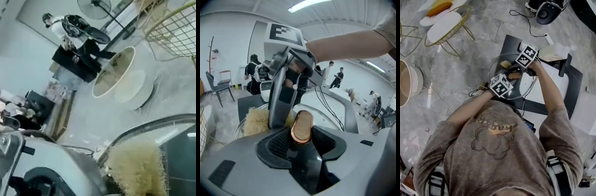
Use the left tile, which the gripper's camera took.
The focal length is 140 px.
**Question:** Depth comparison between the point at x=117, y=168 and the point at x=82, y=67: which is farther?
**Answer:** the point at x=82, y=67

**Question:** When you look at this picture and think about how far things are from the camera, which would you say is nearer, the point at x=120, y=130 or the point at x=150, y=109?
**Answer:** the point at x=150, y=109

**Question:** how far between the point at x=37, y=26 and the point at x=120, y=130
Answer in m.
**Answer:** roughly 4.07 m

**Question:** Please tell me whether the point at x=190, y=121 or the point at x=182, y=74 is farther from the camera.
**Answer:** the point at x=182, y=74

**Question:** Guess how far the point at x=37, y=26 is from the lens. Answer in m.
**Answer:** roughly 4.07 m

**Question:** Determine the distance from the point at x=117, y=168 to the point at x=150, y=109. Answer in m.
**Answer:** roughly 1.31 m

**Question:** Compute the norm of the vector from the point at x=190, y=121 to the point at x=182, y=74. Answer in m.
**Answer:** roughly 1.29 m

